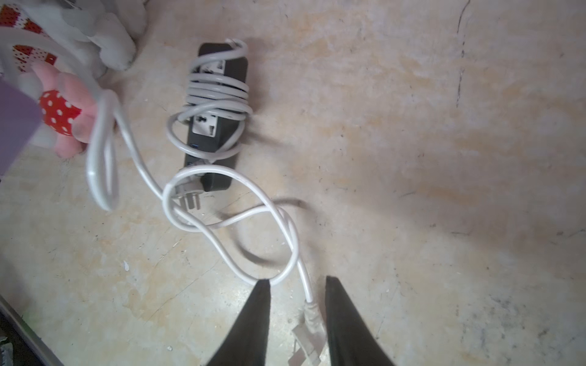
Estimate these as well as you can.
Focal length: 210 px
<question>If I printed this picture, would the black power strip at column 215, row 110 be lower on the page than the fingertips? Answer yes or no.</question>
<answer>No.</answer>
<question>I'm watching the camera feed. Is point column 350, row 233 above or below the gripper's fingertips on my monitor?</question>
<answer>In the 2D image, point column 350, row 233 is above the gripper's fingertips.</answer>
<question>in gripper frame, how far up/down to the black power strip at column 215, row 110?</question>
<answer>The up/down move of the end effector in its own frame that lines it up with the black power strip at column 215, row 110 is 51 mm up.</answer>
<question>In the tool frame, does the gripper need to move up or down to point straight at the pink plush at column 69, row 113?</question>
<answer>For pointing at the pink plush at column 69, row 113, the required vertical shift in the gripper's own frame is up.</answer>
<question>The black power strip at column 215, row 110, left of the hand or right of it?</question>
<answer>The black power strip at column 215, row 110 is positioned to the gripper's left.</answer>
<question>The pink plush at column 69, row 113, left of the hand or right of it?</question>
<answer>The pink plush at column 69, row 113 is positioned to the gripper's left.</answer>
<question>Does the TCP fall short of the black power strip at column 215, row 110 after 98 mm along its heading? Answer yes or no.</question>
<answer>Yes.</answer>
